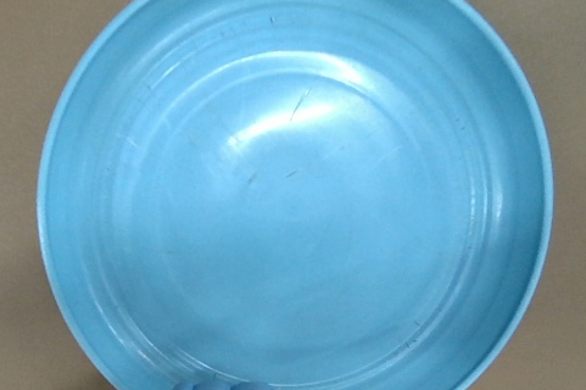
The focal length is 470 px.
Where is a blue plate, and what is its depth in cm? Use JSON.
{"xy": [295, 196], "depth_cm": 19.9}
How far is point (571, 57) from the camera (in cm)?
19.5
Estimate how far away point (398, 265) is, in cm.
20.4
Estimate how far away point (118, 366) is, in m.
0.192
